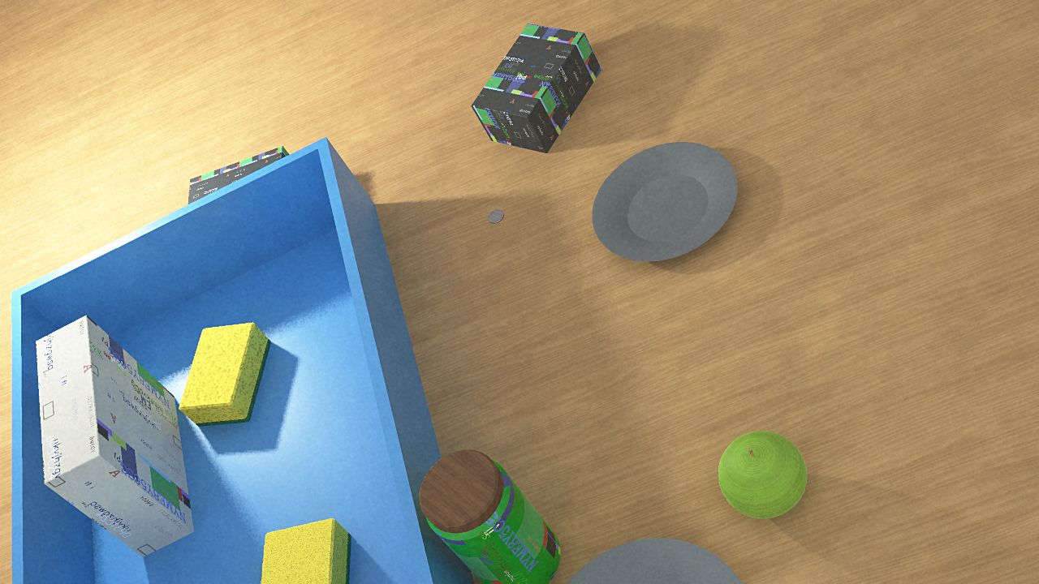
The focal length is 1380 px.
Q1. How far from the jar @ <488, 521> is the plate @ <665, 201>? Use a full sentence.
A1. Between the plate @ <665, 201> and the jar @ <488, 521>, the distance is 0.4 m.

Q2. distance from camera to the box @ <111, 438>? Use a full sentence.
A2. By my estimate, the box @ <111, 438> is 1.3 m from the camera.

Q3. real length of the sponge @ <226, 375>? Use a full sentence.
A3. The longest visible dimension of the sponge @ <226, 375> is 0.1 m.

Q4. When you look at this picture and think about how far things are from the camera, which would you say is nearer, the jar @ <488, 521> or the sponge @ <226, 375>? Use a full sentence.
A4. Of the jar @ <488, 521> and the sponge @ <226, 375>, the one in front from the camera's view is the jar.

